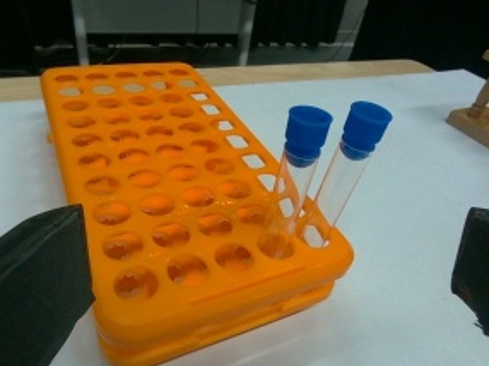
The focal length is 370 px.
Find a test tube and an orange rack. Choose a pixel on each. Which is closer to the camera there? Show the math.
Test tube: at (310, 120), depth ≈ 14.2 cm
Orange rack: at (168, 168), depth ≈ 21.5 cm
Comparison: 14.2 < 21.5
Closer to the camera: test tube
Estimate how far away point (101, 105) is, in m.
0.266
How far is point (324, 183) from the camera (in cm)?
17.1
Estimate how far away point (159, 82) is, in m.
0.301
